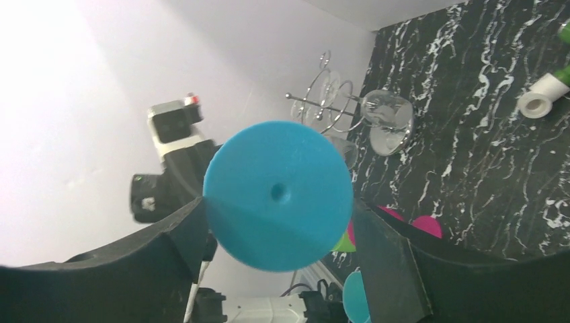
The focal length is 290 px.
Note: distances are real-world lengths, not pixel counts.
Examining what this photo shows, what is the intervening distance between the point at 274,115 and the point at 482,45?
0.539 meters

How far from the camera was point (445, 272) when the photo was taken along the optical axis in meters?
0.054

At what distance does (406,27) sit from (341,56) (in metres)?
0.214

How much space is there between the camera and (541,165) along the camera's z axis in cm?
43.3

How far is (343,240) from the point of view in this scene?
569mm

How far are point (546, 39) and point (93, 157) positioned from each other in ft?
3.229

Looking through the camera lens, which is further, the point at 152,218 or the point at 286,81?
the point at 286,81

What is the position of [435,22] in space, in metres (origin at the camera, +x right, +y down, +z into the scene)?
(0.354, -0.335, 0.683)

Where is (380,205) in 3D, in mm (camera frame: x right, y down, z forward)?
(236, 103, 728)

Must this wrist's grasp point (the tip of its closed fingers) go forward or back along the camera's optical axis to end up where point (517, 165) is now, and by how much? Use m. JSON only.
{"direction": "forward", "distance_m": 0.313}

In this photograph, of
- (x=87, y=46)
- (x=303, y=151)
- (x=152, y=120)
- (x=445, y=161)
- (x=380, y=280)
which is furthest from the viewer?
(x=87, y=46)

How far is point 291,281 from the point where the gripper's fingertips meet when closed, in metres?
0.994

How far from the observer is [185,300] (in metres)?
0.097

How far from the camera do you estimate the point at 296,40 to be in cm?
86.3

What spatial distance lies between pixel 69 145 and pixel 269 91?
547 mm

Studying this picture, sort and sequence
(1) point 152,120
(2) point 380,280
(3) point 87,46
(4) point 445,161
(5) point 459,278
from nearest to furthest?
(5) point 459,278, (2) point 380,280, (1) point 152,120, (4) point 445,161, (3) point 87,46

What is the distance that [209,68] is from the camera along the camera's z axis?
2.625 ft

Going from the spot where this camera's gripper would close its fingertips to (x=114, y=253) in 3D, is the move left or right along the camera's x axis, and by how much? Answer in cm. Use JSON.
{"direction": "left", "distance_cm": 4.4}

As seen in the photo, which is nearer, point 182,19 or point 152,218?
point 152,218

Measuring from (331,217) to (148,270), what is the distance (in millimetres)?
88

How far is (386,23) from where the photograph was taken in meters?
0.836

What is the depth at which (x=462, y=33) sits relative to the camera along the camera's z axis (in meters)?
0.607

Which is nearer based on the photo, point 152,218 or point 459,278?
point 459,278

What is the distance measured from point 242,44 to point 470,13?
549 mm

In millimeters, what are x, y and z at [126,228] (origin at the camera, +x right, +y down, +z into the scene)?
(-454, 182, 824)

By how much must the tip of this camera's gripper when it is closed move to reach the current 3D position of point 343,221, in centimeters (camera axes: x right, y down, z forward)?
(2.9, 0.8, -1.1)

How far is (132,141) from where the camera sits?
0.779m
